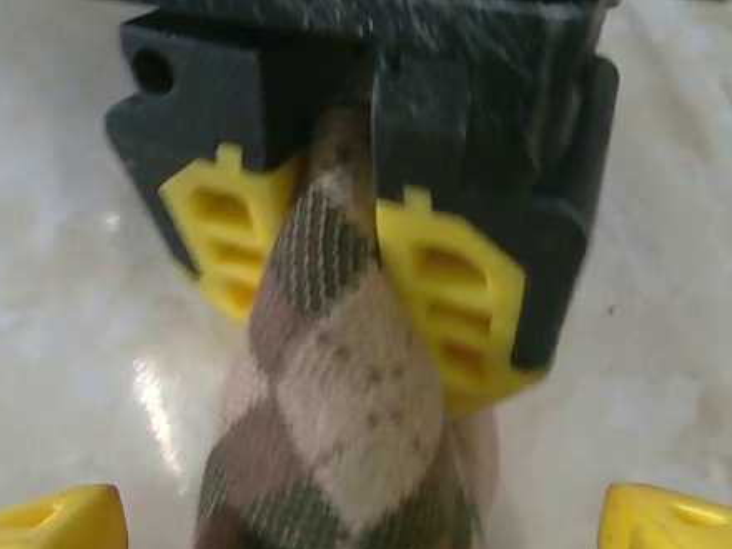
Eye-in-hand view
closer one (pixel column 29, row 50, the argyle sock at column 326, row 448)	argyle sock at column 326, row 448
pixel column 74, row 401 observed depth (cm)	12.9
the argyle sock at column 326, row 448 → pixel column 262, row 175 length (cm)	3.7
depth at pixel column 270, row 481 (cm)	8.9
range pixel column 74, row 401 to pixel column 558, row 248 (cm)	10.1
